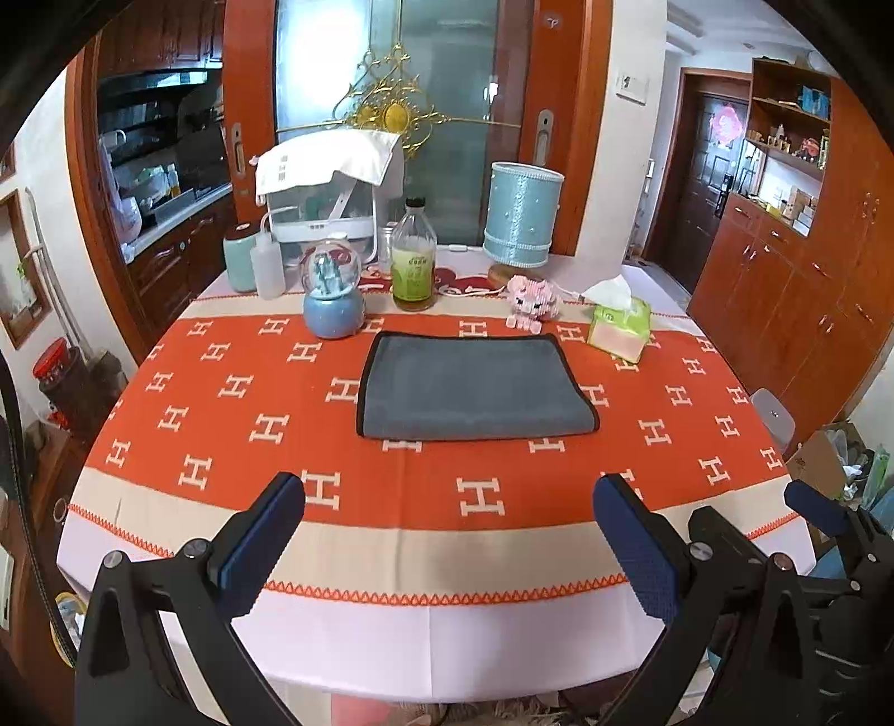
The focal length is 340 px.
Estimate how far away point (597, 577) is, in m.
0.28
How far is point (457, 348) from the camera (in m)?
0.51
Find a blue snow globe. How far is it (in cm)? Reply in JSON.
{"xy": [334, 292], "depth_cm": 48.9}
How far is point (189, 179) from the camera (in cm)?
135.8
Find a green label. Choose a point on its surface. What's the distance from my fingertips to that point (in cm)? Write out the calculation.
Where the fingertips would meet: at (444, 468), depth ≈ 13.1 cm
Green label: at (414, 262), depth ≈ 52.2 cm
Forward = object depth − fingertip depth = 52.2 − 13.1 = 39.1 cm
Right of the fingertips ≈ -4.8 cm
Down from the fingertips ≈ -21.9 cm
Straight-line distance = √(forward² + right² + down²) = √(39.1² + (-4.8)² + (-21.9)²) = 45.1 cm
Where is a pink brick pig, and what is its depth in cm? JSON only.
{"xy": [531, 299], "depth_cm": 53.8}
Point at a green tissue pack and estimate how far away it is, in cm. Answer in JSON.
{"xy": [618, 326], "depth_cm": 50.5}
